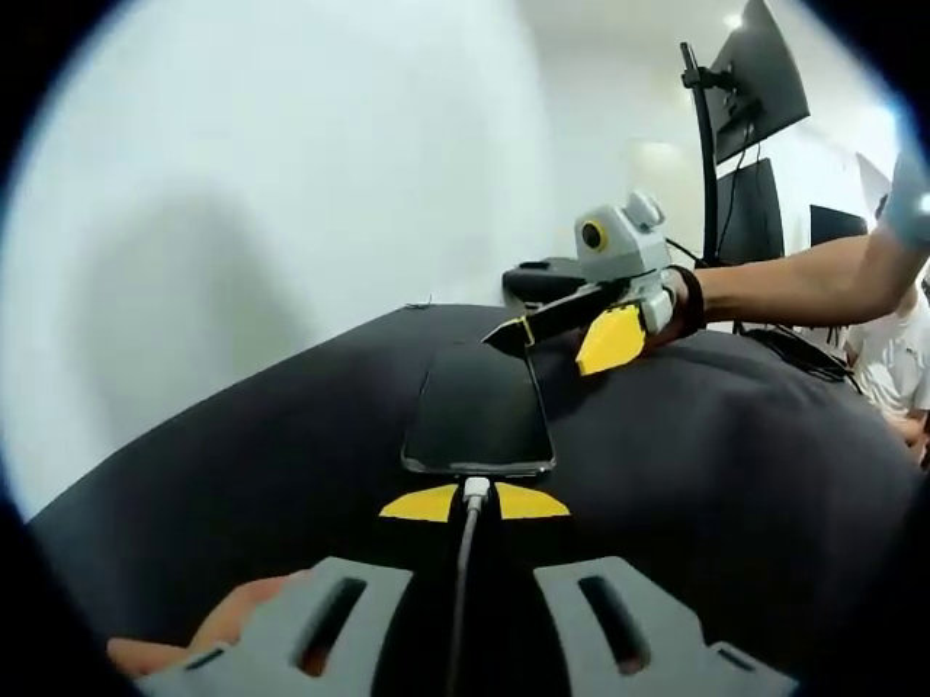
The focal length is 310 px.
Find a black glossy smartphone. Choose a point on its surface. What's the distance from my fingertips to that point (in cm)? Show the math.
Where the fingertips would meet: pixel (464, 468), depth ≈ 12.4 cm
Black glossy smartphone: pixel (477, 408), depth ≈ 18.0 cm
Forward = object depth - fingertip depth = 18.0 - 12.4 = 5.6 cm
Right of the fingertips ≈ 0.7 cm
Down from the fingertips ≈ -1.6 cm
Total distance = √(forward² + right² + down²) = √(5.6² + 0.7² + (-1.6)²) = 5.9 cm
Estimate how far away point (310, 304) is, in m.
0.311
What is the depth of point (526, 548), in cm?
6.6
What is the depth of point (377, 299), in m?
0.423
